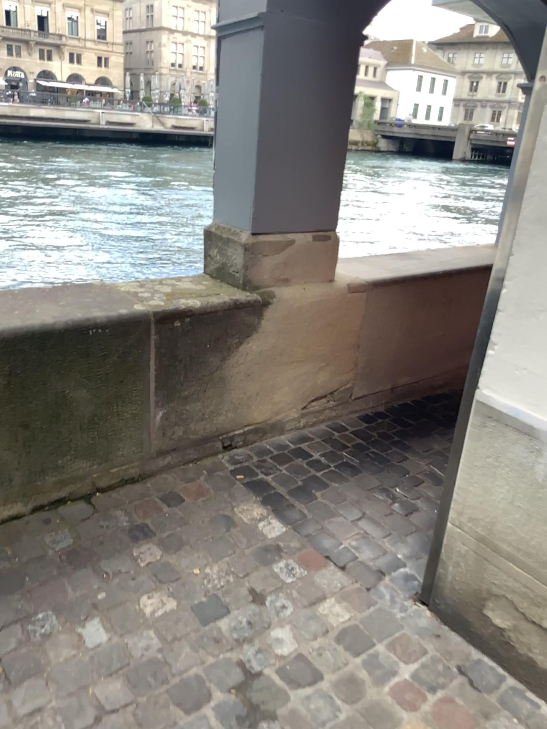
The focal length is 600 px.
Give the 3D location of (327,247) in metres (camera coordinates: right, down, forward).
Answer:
(0.24, -0.47, 2.62)

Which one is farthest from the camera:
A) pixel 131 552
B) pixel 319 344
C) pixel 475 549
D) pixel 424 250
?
pixel 424 250

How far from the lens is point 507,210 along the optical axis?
1.43m

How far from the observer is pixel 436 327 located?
3.19 m

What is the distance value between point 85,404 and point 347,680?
1.21 meters

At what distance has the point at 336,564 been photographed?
1951mm

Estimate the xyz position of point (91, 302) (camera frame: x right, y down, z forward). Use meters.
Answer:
(-0.64, -0.19, 2.12)

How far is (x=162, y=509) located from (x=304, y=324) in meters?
0.98

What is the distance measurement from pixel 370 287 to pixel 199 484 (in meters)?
1.19

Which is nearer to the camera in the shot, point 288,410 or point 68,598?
point 68,598

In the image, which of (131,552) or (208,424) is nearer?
(131,552)

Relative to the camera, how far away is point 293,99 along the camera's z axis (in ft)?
7.50

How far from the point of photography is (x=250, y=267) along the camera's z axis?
2424 mm

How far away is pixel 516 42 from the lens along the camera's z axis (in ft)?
10.5

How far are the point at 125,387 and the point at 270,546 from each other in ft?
2.51

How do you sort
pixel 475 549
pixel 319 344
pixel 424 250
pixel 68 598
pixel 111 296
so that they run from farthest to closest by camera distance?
1. pixel 424 250
2. pixel 319 344
3. pixel 111 296
4. pixel 68 598
5. pixel 475 549

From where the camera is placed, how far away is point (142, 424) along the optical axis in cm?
228

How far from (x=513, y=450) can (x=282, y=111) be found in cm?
151

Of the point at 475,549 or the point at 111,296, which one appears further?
the point at 111,296

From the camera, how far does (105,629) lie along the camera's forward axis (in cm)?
165

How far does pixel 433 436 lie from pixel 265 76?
172cm

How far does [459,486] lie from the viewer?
1645mm

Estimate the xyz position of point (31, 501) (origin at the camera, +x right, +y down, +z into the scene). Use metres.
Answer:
(-0.85, 0.51, 2.11)
